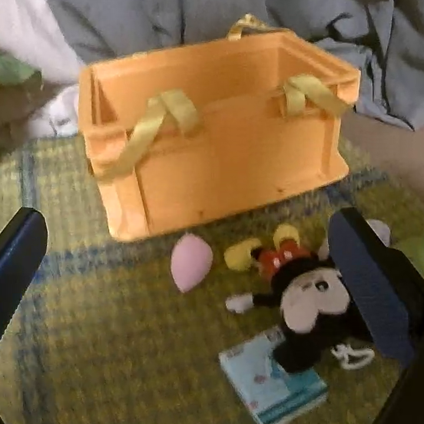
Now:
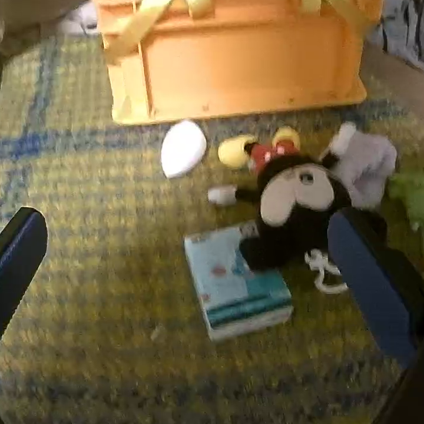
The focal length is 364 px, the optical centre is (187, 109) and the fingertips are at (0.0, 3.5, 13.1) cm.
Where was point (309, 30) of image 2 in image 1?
[294, 126]
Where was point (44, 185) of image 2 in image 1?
[60, 314]
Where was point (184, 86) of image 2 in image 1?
[178, 196]
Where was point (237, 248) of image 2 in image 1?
[270, 355]
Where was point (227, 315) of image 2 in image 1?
[276, 414]
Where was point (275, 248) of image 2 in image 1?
[303, 348]
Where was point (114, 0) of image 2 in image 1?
[103, 129]
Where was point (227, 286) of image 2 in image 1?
[270, 390]
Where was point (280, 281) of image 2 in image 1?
[314, 376]
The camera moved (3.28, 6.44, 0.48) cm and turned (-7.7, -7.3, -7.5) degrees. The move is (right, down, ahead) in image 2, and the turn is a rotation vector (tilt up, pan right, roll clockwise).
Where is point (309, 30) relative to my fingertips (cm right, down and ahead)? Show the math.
Same point in image 1: (294, 126)
Lens distortion: too large to triangulate
Depth ≈ 34.1 cm
Right of the camera ≈ 12.1 cm
Down from the camera ≈ -7.8 cm
Offset = (right, down, depth) - fingertips = (12.1, -7.8, 34.1) - (0.0, 3.5, 13.1) = (12.1, -11.3, 21.0) cm
Would the fingertips close on that exact spot? no
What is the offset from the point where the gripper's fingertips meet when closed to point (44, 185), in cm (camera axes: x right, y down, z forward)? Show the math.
Same point in image 1: (60, 314)
Lens distortion: too large to triangulate
Depth ≈ 31.5 cm
Right of the camera ≈ -13.3 cm
Down from the camera ≈ 7.1 cm
Offset = (right, down, depth) - fingertips = (-13.3, 7.1, 31.5) - (0.0, 3.5, 13.1) = (-13.3, 3.6, 18.4) cm
Would the fingertips close on that exact spot? no
